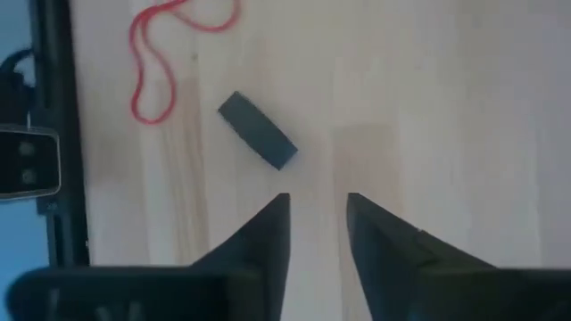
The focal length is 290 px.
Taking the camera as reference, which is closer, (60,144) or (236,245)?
(236,245)

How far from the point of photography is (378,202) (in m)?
0.21

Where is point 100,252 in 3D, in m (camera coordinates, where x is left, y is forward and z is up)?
(0.137, 0.215, -0.071)

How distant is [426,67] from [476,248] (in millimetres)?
133

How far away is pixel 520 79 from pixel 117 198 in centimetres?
30.2

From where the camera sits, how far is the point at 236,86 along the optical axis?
0.21 m

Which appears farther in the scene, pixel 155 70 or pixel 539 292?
pixel 155 70

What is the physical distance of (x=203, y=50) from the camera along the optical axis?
20.9cm

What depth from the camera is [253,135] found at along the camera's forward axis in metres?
0.19

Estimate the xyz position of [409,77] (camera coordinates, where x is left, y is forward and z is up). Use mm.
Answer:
(-89, 203, 57)

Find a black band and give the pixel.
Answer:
[259,131]

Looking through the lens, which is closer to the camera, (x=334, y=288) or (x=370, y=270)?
(x=370, y=270)

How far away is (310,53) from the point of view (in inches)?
8.10

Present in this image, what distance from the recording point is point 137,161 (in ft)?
0.70

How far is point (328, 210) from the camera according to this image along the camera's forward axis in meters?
0.21

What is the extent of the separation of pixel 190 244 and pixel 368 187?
0.444 feet

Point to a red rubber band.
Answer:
(172, 86)

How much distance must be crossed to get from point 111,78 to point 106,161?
6.2cm

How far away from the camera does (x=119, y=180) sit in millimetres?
214
